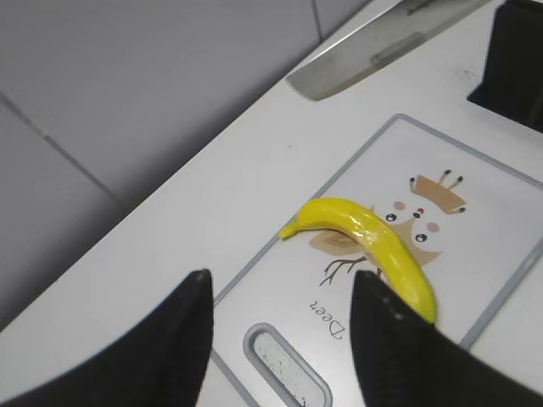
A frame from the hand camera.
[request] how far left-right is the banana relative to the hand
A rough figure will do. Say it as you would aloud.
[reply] right by seven centimetres
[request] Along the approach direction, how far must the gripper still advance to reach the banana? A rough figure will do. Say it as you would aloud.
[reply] thirty-one centimetres
